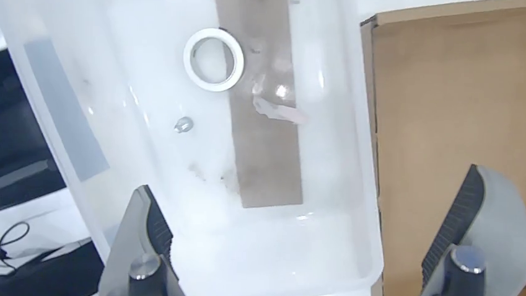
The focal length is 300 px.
Operator: How wide is the round washer at (209, 33) from the gripper's point of view? No need to be exact.
Robot: about 2 inches
Operator: Along the viewing direction, how far away is the round washer at (209, 33)? No need to be exact.
Robot: about 9 inches
